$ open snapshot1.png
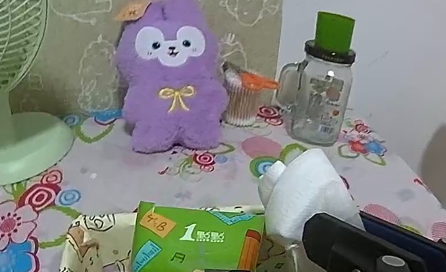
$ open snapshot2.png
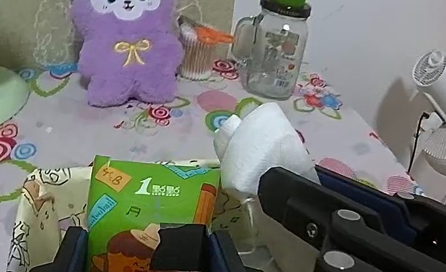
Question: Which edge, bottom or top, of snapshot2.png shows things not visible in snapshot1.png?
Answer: Bottom.

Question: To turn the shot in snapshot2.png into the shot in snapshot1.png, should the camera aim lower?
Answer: No.

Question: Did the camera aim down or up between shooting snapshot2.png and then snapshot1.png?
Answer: Up.

